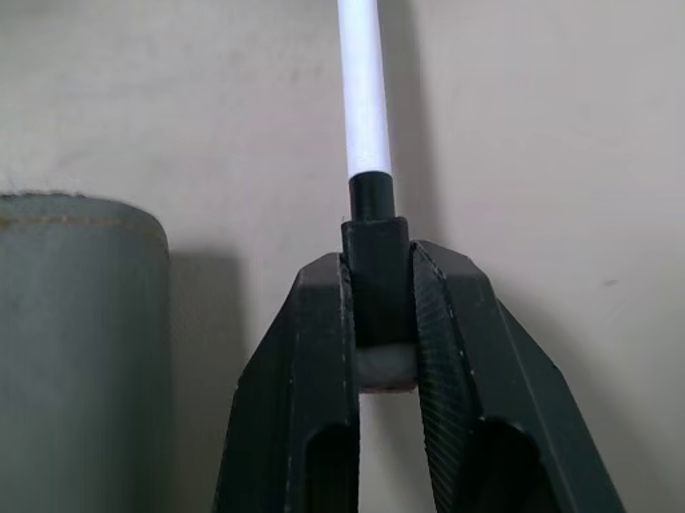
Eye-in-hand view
Which one is less deep in the scene, the spot at pixel x=393, y=35 or the spot at pixel x=299, y=317?
Answer: the spot at pixel x=299, y=317
What's the camera depth reading for the black-capped marker @ x=360, y=91?
Answer: 108mm
From the camera, how far is the spot at pixel x=5, y=316?
Answer: 75mm
How much distance separates the camera from the spot at pixel x=107, y=108?
Answer: 126mm
How distant is the spot at pixel x=299, y=317 from the spot at pixel x=107, y=108?
Answer: 87mm
I'd like the distance from the camera to the spot at pixel x=299, y=92.
Answer: 126mm
Is the gap between the camera and the spot at pixel x=444, y=95 smaller than 300mm?
Answer: yep
